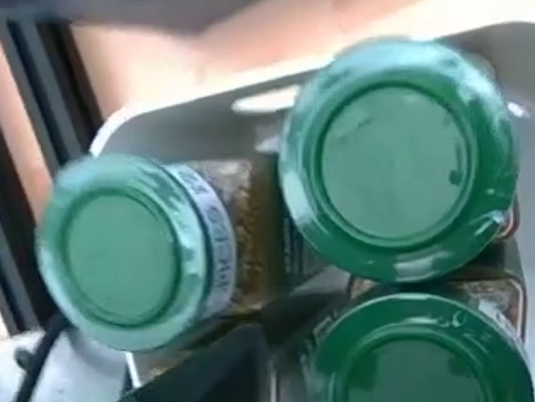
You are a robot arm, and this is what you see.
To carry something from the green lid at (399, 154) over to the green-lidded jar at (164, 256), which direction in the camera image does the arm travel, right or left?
left
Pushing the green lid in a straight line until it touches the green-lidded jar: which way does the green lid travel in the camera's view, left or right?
left
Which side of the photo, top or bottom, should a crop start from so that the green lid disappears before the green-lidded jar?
top
